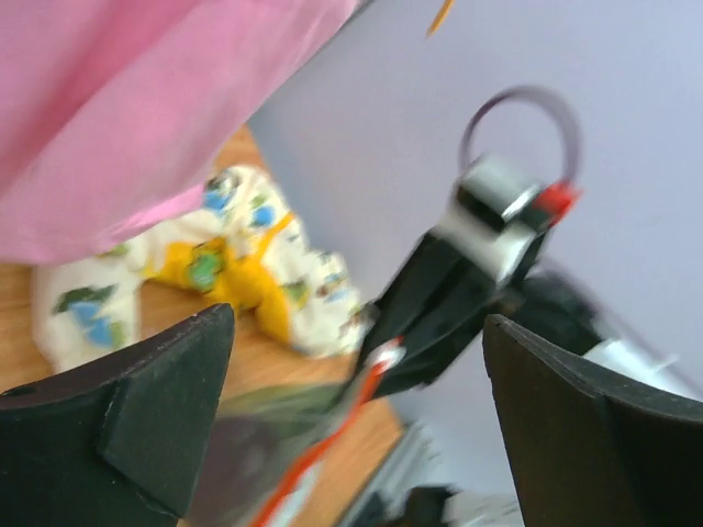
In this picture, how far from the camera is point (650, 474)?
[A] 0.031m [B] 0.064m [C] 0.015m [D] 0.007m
[B] 0.064m
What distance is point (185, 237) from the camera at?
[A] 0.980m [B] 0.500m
[B] 0.500m
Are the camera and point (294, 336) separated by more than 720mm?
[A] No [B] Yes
[A] No
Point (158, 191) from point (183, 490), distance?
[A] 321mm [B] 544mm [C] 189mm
[C] 189mm
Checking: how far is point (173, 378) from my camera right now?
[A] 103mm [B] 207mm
[A] 103mm
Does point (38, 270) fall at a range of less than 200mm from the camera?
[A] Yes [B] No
[B] No
